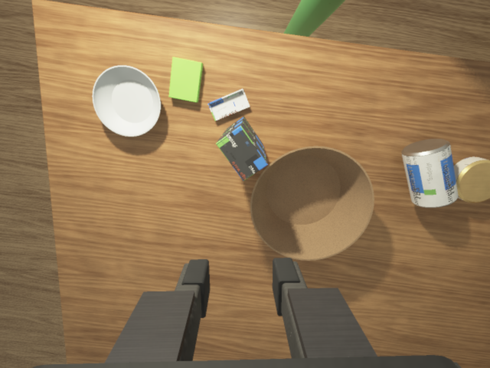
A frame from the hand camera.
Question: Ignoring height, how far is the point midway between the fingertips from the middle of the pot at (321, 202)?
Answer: 14.7 centimetres

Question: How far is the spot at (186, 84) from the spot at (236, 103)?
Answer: 9.5 centimetres

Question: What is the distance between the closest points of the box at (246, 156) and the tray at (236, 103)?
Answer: 1.2 centimetres

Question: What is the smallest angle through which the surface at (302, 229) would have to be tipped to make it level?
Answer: 68°

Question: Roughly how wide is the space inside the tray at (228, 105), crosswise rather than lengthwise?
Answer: 3.0 centimetres

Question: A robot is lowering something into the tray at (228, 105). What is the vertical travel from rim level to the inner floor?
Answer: 0.8 centimetres

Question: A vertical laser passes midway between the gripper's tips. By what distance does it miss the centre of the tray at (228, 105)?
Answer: 8.2 centimetres

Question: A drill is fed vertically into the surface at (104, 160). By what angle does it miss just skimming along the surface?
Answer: 90°

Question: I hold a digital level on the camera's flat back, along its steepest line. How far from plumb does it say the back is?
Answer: 72°

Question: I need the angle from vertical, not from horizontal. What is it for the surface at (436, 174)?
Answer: 77°

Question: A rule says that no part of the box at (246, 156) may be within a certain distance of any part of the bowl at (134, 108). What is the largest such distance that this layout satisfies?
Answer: 11.9 centimetres

